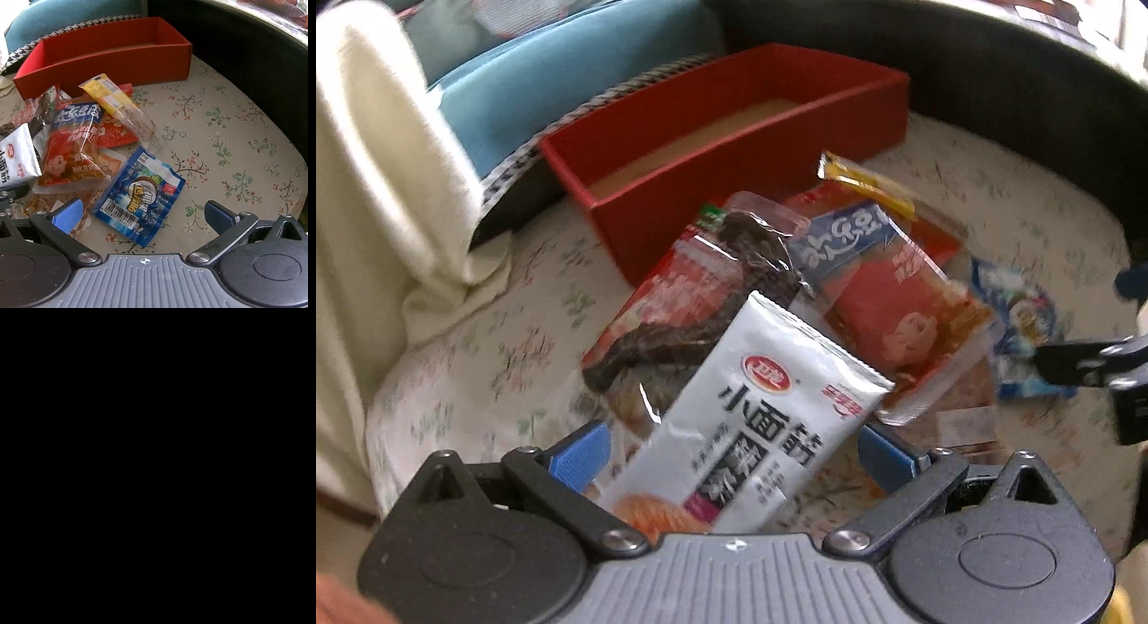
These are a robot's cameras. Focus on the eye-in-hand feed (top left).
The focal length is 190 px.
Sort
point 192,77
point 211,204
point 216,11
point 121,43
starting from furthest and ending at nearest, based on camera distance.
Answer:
point 121,43
point 192,77
point 216,11
point 211,204

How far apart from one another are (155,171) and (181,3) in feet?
1.092

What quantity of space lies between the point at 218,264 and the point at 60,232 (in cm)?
6.2

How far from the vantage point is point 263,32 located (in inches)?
7.34

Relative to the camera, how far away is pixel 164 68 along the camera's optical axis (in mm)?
278

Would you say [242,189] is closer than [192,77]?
Yes

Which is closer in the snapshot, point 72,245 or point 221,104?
point 72,245

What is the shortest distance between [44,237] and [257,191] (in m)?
0.225

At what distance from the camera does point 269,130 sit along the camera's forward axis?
0.838 feet

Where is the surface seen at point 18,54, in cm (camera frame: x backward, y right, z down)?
(-29.4, -29.5, -22.5)

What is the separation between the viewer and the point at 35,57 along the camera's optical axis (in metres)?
0.286

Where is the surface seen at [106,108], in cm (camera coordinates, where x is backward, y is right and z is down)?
(-21.2, -5.5, -5.3)

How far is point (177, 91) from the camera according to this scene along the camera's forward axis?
0.289 m

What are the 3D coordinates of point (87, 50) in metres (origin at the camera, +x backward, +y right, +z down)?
(-0.368, -0.150, -0.238)

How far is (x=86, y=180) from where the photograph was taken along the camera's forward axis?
17.5 cm

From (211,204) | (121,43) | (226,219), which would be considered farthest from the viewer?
(121,43)

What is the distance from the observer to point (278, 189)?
208 millimetres

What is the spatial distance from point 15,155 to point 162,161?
172 millimetres

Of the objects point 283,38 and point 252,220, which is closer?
point 252,220

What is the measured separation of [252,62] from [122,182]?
0.860 ft

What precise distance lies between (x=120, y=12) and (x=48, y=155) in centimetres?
40.4

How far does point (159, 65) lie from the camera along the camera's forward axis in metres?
0.270

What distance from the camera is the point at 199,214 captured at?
19.2 cm
